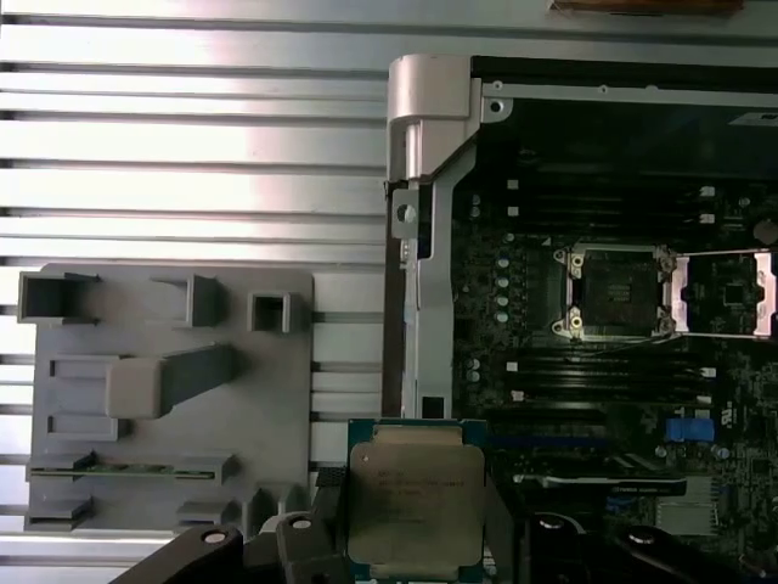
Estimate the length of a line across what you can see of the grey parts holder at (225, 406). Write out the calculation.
Real size: about 21.8 cm
Edge pixels: (34, 396), (309, 401)
Size in the image = sqrt((309 - 34)^2 + (401 - 396)^2) = 275 px
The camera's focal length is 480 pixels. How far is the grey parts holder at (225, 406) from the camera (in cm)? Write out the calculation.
Distance = focal length * real size / size in the image = 480 * 21.8 / 275 = 38.1 cm
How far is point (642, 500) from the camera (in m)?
0.365
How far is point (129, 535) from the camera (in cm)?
38.0
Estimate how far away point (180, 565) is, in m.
0.091
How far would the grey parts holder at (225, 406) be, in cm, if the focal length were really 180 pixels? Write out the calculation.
Distance = focal length * real size / size in the image = 180 * 21.8 / 275 = 14.3 cm
